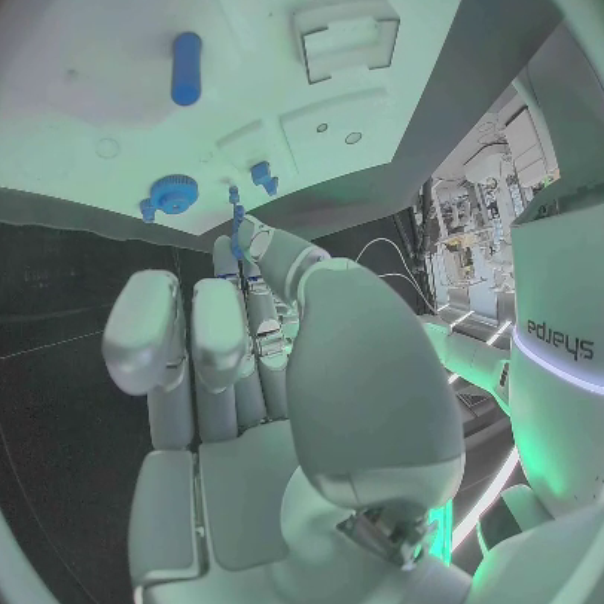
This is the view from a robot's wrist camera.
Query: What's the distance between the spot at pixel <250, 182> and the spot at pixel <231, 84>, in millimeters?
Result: Best guess: 142mm.
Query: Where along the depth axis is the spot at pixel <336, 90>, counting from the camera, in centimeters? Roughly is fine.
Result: Roughly 14cm.
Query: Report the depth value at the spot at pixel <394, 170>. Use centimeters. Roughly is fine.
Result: About 34cm.
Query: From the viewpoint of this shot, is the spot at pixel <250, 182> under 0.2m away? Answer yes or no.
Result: No
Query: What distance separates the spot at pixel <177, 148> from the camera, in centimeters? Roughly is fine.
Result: That's 15cm.
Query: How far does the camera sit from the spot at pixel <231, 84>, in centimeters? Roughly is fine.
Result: About 11cm from the camera.
